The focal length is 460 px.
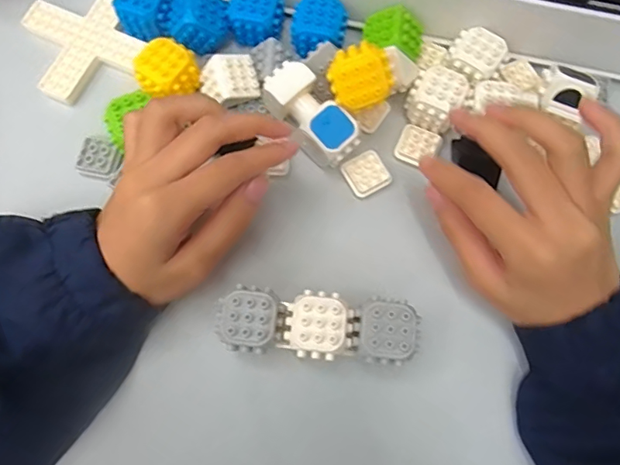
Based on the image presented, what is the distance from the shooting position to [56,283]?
247mm

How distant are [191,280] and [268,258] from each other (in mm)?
65

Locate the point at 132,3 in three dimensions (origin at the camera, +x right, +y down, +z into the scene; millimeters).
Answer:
(-121, -155, 313)

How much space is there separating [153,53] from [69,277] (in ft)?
0.50

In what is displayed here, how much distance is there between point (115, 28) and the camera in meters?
0.34

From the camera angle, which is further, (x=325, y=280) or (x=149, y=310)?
(x=325, y=280)

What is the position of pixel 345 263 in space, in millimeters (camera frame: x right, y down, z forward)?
(23, 20, 307)

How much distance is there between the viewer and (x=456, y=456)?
10.74 inches

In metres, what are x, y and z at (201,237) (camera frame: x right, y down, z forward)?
(-0.059, 0.003, 0.250)

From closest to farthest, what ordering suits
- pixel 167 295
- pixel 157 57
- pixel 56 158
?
1. pixel 167 295
2. pixel 157 57
3. pixel 56 158

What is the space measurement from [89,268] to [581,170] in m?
0.25

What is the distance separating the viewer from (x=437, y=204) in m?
0.27

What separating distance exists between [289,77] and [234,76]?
39 millimetres

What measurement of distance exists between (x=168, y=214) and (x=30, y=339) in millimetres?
102

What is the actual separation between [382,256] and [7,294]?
8.60 inches

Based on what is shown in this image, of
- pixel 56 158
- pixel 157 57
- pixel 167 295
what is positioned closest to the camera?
pixel 167 295

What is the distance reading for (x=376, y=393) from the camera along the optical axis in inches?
11.42

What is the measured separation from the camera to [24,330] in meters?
0.24

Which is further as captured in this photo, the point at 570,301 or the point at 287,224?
the point at 287,224

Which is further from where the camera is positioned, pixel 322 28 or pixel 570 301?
pixel 322 28

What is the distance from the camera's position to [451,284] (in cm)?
29.2

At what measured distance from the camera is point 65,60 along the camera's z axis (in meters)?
0.33

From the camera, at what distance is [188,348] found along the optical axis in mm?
289
